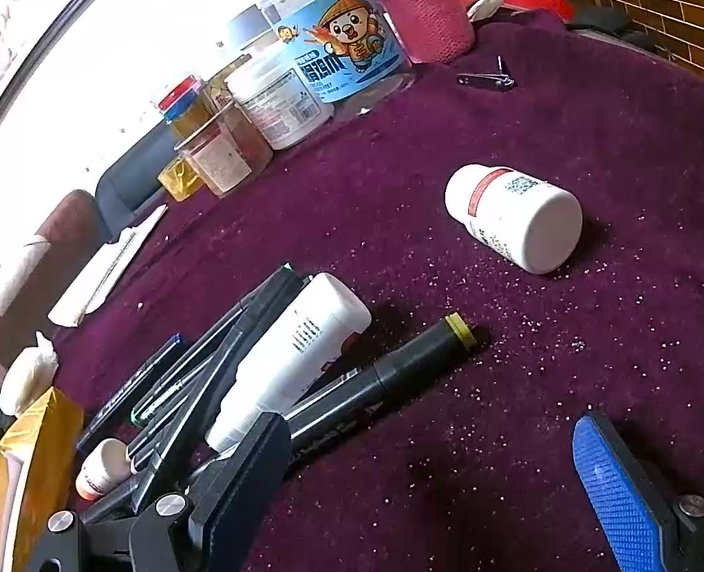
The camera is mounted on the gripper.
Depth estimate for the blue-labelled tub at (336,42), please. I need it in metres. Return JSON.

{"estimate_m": 0.337}

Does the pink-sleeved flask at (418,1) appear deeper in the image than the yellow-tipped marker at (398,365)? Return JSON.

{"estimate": true}

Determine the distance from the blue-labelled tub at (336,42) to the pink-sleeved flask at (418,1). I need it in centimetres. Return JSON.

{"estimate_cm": 9.2}

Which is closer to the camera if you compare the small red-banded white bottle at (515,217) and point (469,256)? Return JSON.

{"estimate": "small red-banded white bottle at (515,217)"}

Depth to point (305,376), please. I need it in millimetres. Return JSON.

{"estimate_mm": 168}

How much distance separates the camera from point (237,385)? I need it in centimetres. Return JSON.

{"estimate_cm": 17.9}

